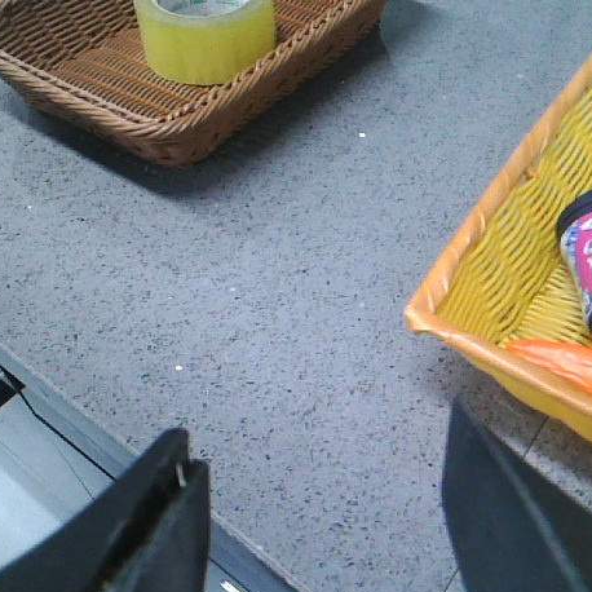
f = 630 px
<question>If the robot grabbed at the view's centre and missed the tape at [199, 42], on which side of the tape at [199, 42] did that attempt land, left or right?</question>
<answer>right</answer>
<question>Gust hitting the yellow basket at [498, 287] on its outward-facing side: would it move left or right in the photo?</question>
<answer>left</answer>
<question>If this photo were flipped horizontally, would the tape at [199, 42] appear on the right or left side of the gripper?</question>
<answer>right</answer>
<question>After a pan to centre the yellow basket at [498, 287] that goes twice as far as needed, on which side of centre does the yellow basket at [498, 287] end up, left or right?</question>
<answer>left</answer>
